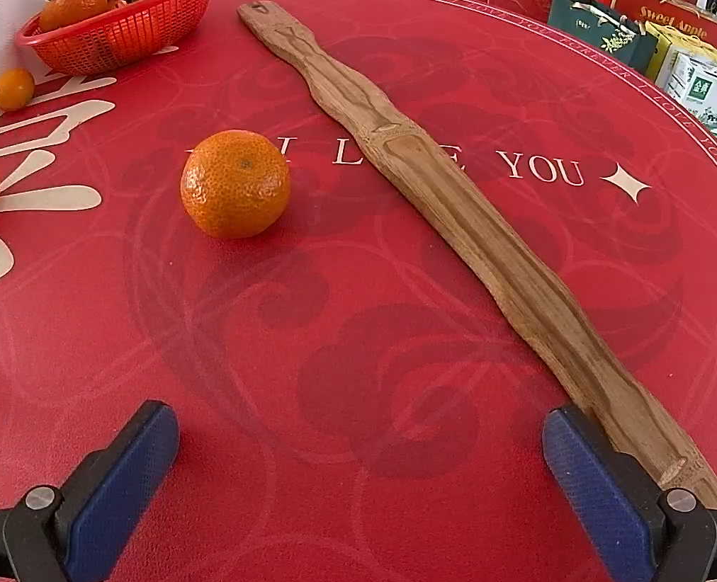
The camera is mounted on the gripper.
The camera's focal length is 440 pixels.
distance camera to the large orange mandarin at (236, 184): 129 mm
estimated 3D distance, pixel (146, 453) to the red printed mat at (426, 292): 94 mm
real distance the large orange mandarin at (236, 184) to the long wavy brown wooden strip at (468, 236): 77 mm
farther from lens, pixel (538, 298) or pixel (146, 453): pixel (538, 298)
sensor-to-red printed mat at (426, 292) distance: 137 mm
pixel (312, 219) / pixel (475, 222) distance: 58 mm
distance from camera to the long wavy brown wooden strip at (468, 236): 141 mm
